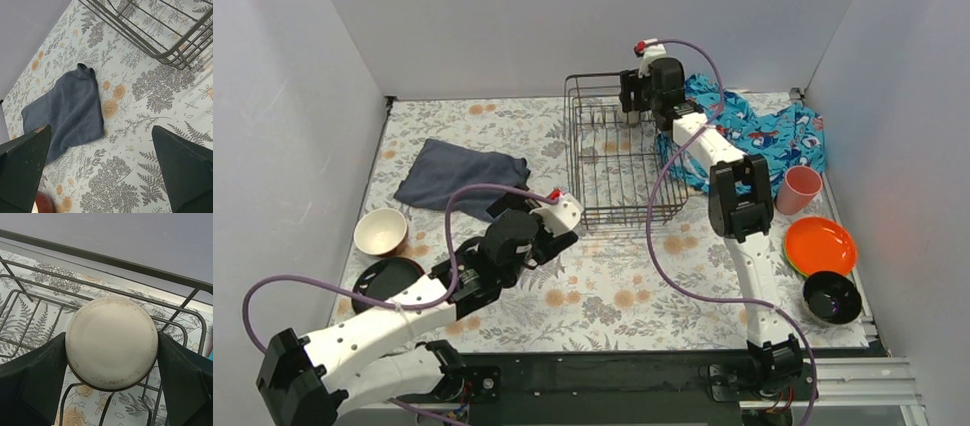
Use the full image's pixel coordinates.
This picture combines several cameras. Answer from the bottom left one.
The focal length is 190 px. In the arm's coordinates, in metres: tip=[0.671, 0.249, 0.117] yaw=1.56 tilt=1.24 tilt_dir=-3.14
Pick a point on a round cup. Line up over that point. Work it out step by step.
Round cup: at (111, 343)
Going straight down, the gripper lands at: (113, 336)
Error right in the image ≈ 0.001 m
Error up in the image ≈ -0.012 m
Image right, in the arm's axes = (cos(yaw), sin(yaw)) = (cos(1.56), sin(1.56)) = (0.011, 1.000)
Image up, in the arm's axes = (-sin(yaw), cos(yaw)) = (-1.000, 0.011)
Move = error right · image right + error up · image up = 0.001 · (0.011, 1.000) + (-0.012) · (-1.000, 0.011) = (0.012, 0.001) m
Goal = tip + move = (0.671, 0.249) + (0.012, 0.001) = (0.683, 0.250) m
Distance to move = √(0.012² + 0.001²) = 0.012 m
Lined up before moving (within 0.02 m)? 0.012 < 0.02, so yes
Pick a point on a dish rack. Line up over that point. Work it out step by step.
Dish rack: at (105, 260)
Going straight down, the gripper lands at: (113, 336)
Error right in the image ≈ -0.006 m
Error up in the image ≈ 0.056 m
Image right, in the arm's axes = (cos(yaw), sin(yaw)) = (cos(1.56), sin(1.56)) = (0.011, 1.000)
Image up, in the arm's axes = (-sin(yaw), cos(yaw)) = (-1.000, 0.011)
Move = error right · image right + error up · image up = -0.006 · (0.011, 1.000) + 0.056 · (-1.000, 0.011) = (-0.056, -0.005) m
Goal = tip + move = (0.671, 0.249) + (-0.056, -0.005) = (0.615, 0.244) m
Distance to move = √((-0.056)² + (-0.005)²) = 0.056 m
Lined up before moving (within 0.02 m)? 0.056 ≥ 0.02, so no
